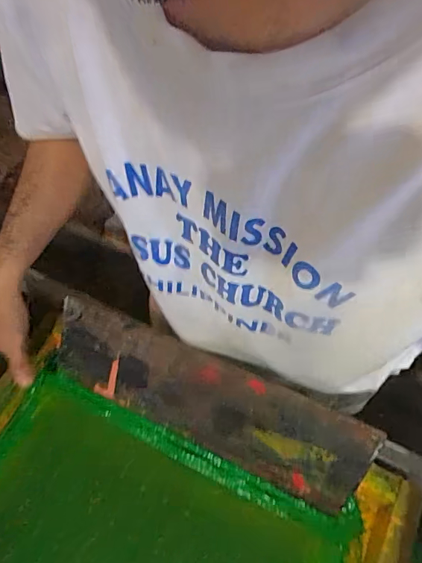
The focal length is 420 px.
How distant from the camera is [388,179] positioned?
193 millimetres

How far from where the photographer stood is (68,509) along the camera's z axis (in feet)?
1.586

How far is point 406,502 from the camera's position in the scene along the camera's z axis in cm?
44.2

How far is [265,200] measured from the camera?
24.5 centimetres

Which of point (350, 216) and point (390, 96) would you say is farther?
point (350, 216)

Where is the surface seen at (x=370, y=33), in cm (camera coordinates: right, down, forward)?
(6.0, -9.3, 16.1)

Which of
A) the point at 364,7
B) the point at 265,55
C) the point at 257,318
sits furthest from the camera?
the point at 257,318

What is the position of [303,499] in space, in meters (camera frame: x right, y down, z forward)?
(0.104, 0.247, 0.473)

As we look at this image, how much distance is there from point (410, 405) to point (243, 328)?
0.978 feet

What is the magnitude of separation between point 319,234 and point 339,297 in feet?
0.198

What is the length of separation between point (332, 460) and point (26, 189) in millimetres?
444

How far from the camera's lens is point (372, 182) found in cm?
19.9

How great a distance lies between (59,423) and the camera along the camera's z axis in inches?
20.66

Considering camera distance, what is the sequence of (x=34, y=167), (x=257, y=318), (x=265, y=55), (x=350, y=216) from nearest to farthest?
1. (x=265, y=55)
2. (x=350, y=216)
3. (x=257, y=318)
4. (x=34, y=167)

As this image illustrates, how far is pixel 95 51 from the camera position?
23.4cm

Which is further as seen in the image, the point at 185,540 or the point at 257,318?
the point at 185,540

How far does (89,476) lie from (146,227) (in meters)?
0.334

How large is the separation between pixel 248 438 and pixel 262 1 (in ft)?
1.339

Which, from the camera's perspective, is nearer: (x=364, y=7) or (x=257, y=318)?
(x=364, y=7)

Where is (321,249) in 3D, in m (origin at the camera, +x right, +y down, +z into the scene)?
(0.065, -0.019, 0.247)

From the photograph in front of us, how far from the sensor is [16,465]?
49.9cm

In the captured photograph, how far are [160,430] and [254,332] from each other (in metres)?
0.210

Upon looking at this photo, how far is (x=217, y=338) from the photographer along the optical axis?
44.4 cm
